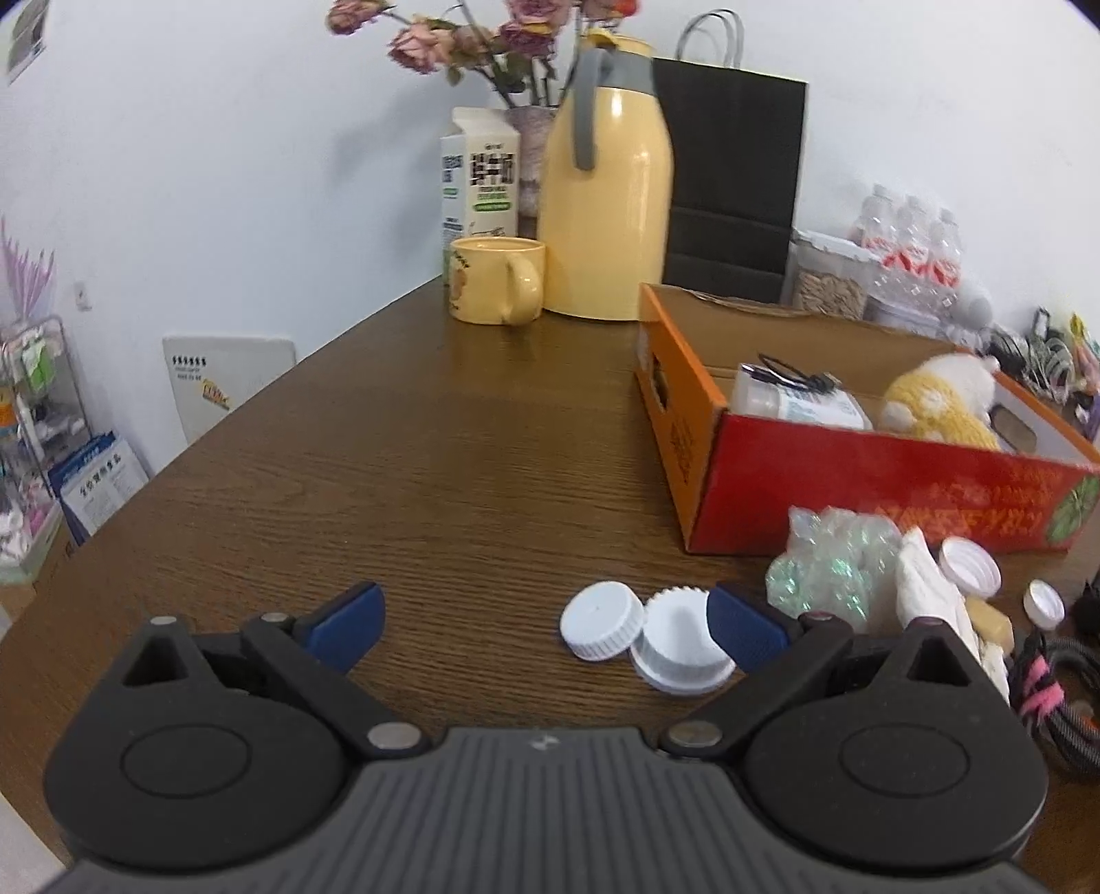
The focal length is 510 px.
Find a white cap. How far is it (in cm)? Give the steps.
Location: (605, 616)
Endpoints: (572, 651), (632, 590)
Size in pixels = sqrt((632 - 572)^2 + (651 - 590)^2) = 86 px
Real size: about 3.0 cm
Distance = focal length * real size / size in pixels = 510 * 3.0 / 86 = 17.8 cm
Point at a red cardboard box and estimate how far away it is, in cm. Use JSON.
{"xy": [735, 473], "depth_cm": 19.5}
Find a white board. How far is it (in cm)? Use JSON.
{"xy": [215, 373], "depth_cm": 95.7}
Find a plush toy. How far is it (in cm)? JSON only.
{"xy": [941, 401], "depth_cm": 25.3}
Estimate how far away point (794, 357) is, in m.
0.39
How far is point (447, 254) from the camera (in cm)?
60.2
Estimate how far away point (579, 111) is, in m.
0.38
